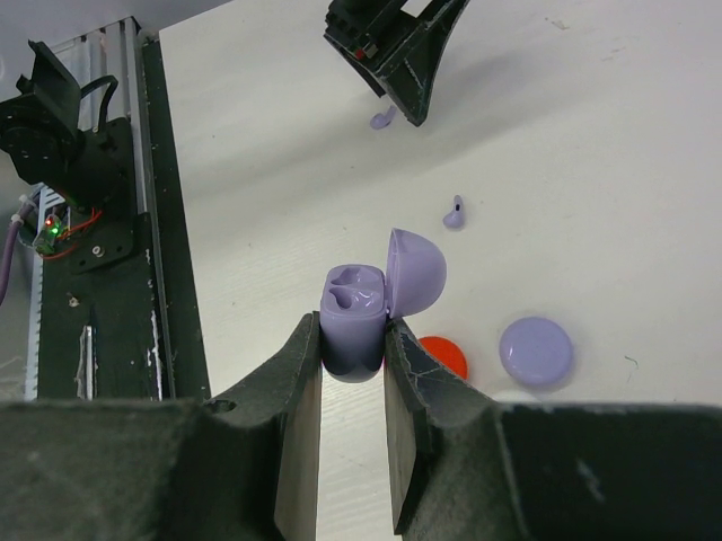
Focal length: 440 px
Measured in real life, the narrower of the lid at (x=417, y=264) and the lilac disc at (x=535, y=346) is the lid.
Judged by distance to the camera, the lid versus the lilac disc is closer.
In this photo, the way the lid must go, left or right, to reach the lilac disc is right.
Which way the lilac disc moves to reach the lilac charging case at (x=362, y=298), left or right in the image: left.
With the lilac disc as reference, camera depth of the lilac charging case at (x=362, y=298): closer.
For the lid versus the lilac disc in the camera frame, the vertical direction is up.
